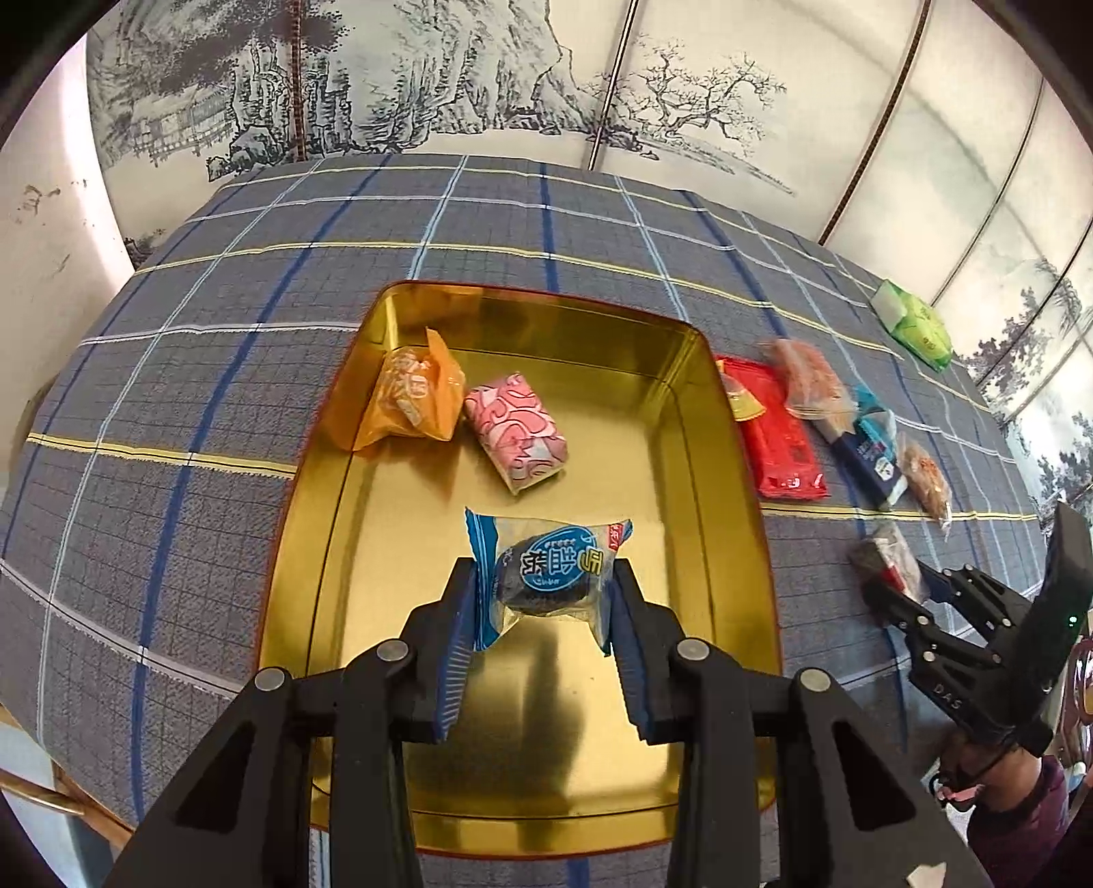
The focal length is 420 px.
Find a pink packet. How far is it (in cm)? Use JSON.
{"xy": [515, 429], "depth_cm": 18.6}
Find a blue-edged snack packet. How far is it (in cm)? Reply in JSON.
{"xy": [546, 569], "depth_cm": 11.1}
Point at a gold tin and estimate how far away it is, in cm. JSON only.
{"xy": [723, 478], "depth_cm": 18.6}
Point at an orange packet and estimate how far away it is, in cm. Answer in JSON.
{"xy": [409, 395], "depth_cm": 17.8}
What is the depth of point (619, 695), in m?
0.156
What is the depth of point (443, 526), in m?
0.185
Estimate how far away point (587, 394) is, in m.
0.241
